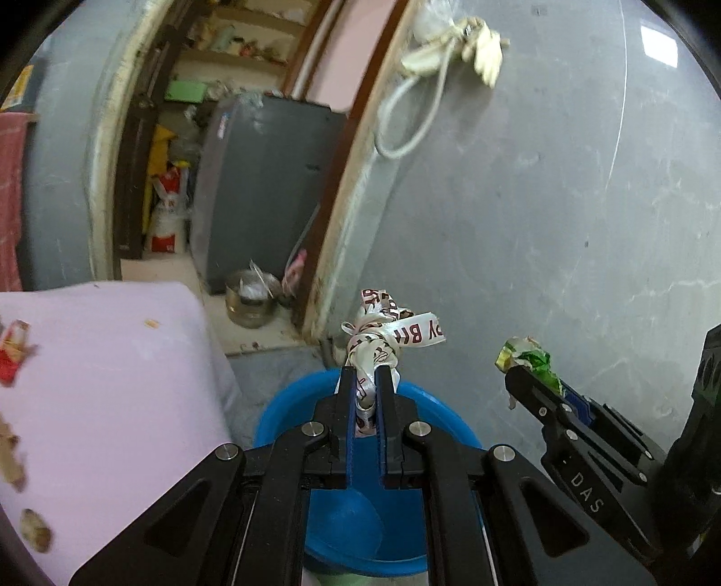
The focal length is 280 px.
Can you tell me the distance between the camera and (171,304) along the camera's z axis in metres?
0.216

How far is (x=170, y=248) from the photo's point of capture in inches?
49.78

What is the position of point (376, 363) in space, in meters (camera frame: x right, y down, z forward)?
(0.007, 0.028, 0.128)

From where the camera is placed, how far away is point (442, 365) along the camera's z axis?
72.8cm

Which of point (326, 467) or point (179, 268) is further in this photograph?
point (179, 268)

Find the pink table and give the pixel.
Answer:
(113, 383)

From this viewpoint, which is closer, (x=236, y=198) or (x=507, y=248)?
(x=507, y=248)

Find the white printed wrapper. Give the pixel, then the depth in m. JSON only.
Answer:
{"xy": [383, 343], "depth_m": 0.137}

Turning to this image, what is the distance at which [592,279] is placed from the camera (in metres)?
0.412

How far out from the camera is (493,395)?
0.604m

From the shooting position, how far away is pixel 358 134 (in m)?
0.731

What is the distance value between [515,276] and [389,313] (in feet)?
1.708

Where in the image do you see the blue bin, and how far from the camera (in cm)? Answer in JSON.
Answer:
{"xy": [280, 419], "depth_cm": 26.9}

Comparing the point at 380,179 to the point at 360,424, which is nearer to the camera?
the point at 360,424

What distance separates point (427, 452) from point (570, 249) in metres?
0.582

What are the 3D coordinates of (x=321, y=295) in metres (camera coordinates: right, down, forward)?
(-0.144, -0.031, 0.973)

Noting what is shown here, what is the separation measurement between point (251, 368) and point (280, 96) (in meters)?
0.997

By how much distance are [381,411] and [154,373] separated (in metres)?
0.156

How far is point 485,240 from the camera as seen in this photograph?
0.610m

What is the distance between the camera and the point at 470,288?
0.652 m
